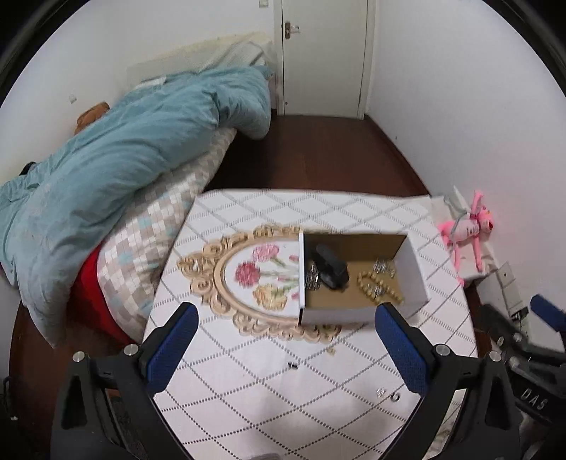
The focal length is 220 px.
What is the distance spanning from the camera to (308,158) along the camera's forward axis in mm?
1440

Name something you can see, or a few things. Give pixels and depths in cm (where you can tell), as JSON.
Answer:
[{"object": "wooden bead bracelet", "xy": [381, 288]}, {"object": "silver chain", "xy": [312, 279]}, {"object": "open cardboard box", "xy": [412, 268], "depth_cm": 29.5}, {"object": "teal duvet", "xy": [116, 165], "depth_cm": 32.7}, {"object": "black watch", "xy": [331, 270], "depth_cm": 31.3}, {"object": "small ring", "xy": [395, 396]}]

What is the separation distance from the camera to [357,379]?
0.245 meters

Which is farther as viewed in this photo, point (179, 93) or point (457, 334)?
point (179, 93)

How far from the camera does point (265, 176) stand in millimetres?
1304

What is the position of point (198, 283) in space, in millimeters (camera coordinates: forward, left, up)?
(344, 146, -73)

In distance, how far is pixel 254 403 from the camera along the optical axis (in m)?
0.228

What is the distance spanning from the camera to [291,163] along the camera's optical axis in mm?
1394

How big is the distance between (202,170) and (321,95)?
6.275ft

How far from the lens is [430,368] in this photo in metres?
0.055

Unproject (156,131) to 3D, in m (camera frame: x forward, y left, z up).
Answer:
(0.401, 0.304, 0.257)

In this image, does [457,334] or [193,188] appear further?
[193,188]

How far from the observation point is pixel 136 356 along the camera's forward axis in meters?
0.060

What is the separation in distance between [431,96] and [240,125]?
1110mm

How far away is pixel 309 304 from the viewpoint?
0.321 metres

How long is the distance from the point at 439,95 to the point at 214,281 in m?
1.378

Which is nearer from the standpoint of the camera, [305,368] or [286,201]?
[305,368]

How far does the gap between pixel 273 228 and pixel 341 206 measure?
15.8 cm
